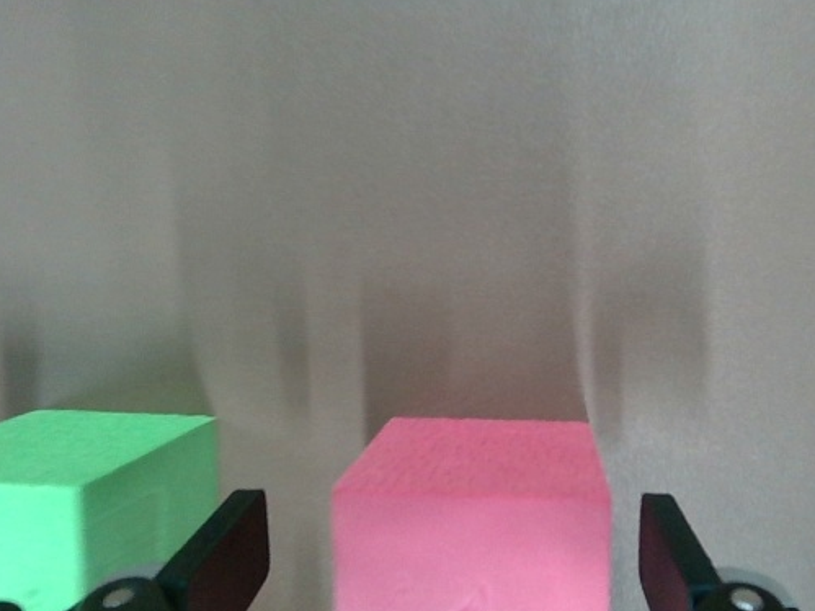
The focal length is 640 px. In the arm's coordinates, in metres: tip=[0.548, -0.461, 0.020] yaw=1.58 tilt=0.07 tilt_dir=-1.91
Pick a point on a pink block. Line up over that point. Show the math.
Pink block: pixel (467, 546)
Where the gripper would land: (453, 528)
Offset right in the picture ≈ 0.008 m
Offset up in the picture ≈ 0.014 m (measured parallel to the ground, though from here the point appears below the landing spot)
Picture right, in the arm's axes = (cos(yaw), sin(yaw)) = (cos(1.58), sin(1.58)) = (-0.009, 1.000)
Picture up, in the arm's axes = (-sin(yaw), cos(yaw)) = (-1.000, -0.009)
Move = offset right × picture right + offset up × picture up = 0.008 × (-0.009, 1.000) + 0.014 × (-1.000, -0.009) = (-0.014, 0.008) m
Goal = tip + move = (0.548, -0.461) + (-0.014, 0.008) = (0.534, -0.453) m
Distance to move = √((-0.014)² + 0.008²) = 0.016 m
Lined up before moving (within 0.02 m)? 0.016 < 0.02, so yes
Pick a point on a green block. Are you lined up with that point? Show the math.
Green block: pixel (85, 503)
Where the gripper would land: (453, 528)
Offset right in the picture ≈ -0.080 m
Offset up in the picture ≈ 0.016 m
Picture right, in the arm's axes = (cos(yaw), sin(yaw)) = (cos(1.58), sin(1.58)) = (-0.009, 1.000)
Picture up, in the arm's axes = (-sin(yaw), cos(yaw)) = (-1.000, -0.009)
Move = offset right × picture right + offset up × picture up = -0.080 × (-0.009, 1.000) + 0.016 × (-1.000, -0.009) = (-0.015, -0.080) m
Goal = tip + move = (0.548, -0.461) + (-0.015, -0.080) = (0.533, -0.541) m
Distance to move = √((-0.015)² + (-0.080)²) = 0.081 m
Lined up (within 0.02 m)? 0.081 ≥ 0.02, so no
